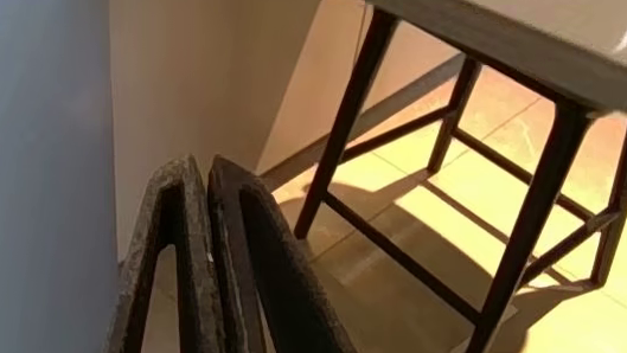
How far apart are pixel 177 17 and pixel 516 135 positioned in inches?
38.46

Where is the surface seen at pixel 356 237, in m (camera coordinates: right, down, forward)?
(0.070, 0.114, 1.504)

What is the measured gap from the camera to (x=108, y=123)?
0.928 m

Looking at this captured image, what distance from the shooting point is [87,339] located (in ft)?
3.714

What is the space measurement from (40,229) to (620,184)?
2.911 feet

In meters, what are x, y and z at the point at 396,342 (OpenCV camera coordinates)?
(0.129, 0.277, 1.336)

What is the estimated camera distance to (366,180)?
1.623 meters

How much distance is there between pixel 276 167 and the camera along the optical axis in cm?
150.5

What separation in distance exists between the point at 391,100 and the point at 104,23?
97.2 cm

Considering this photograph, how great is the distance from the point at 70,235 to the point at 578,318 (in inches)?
35.52

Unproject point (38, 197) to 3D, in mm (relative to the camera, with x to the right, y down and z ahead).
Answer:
(-332, 23, 887)

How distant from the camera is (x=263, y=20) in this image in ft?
3.960

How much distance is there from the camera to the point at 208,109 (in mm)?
1218

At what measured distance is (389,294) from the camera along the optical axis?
1.414 metres

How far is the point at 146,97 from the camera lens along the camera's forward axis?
1.075 metres

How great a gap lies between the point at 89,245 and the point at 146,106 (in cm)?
21.7

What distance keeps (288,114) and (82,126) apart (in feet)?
1.896

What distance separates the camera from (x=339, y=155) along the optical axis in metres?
1.352
